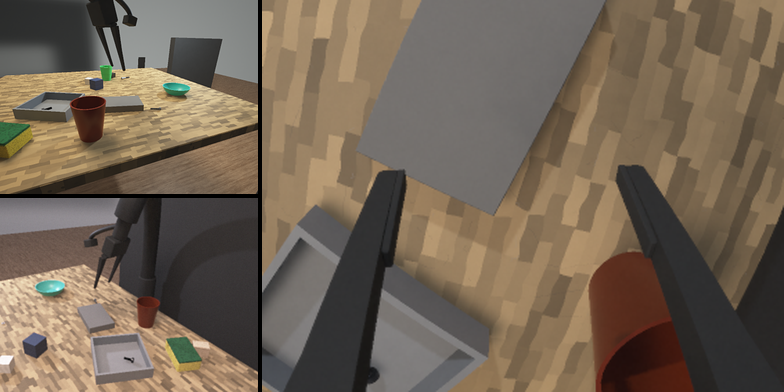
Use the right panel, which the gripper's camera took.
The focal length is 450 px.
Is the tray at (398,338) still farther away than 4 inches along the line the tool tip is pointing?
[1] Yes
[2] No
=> [2]
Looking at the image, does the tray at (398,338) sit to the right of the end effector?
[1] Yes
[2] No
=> [2]
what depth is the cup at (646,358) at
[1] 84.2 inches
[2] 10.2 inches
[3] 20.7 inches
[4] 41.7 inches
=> [2]
